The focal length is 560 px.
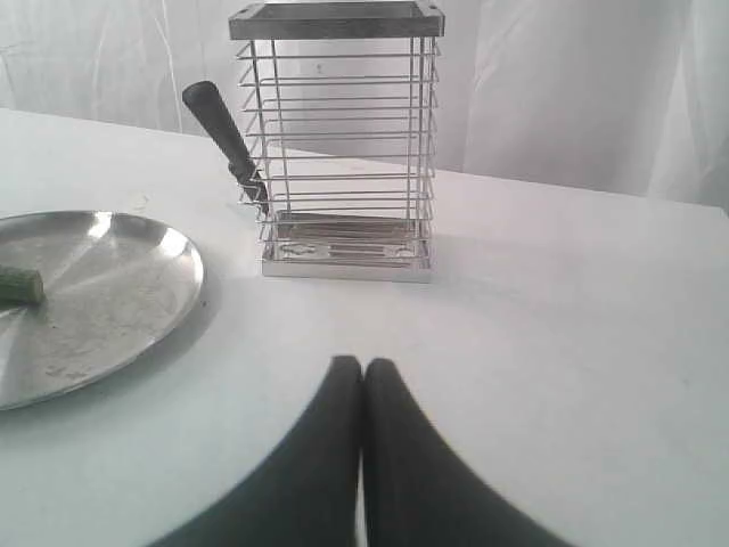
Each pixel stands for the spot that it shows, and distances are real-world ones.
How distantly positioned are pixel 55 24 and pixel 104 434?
74.3cm

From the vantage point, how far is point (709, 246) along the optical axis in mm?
521

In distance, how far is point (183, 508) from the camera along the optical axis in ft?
0.905

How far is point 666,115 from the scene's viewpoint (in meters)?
0.655

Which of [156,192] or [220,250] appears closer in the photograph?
[220,250]

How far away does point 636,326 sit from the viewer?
16.38 inches

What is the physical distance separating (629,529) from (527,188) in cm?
42.0

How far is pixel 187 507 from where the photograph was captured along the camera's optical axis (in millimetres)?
277

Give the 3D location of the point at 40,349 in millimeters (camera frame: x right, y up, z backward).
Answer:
(-211, -64, -370)

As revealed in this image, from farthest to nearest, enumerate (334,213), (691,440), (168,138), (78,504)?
(168,138), (334,213), (691,440), (78,504)

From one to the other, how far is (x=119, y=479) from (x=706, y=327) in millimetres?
403

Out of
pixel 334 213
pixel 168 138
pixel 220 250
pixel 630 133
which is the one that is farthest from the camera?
pixel 168 138

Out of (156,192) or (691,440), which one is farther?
(156,192)

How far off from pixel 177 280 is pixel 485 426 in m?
0.253

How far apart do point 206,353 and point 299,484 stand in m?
0.318

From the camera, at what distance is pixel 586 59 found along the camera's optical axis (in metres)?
0.654

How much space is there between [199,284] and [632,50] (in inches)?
21.14

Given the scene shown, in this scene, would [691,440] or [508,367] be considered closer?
[691,440]

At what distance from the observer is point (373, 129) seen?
734mm

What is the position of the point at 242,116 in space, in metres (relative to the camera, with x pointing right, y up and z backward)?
(-0.178, 0.195, -0.819)

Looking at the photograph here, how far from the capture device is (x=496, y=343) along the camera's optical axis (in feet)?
1.304

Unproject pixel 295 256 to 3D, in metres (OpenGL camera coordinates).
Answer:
(-0.061, -0.005, -0.497)

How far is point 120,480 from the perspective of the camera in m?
0.289
